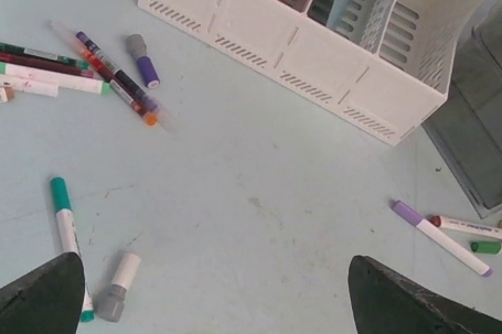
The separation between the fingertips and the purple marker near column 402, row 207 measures sixteen inches.
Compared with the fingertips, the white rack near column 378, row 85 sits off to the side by seven inches right.
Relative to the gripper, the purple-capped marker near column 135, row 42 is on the left.
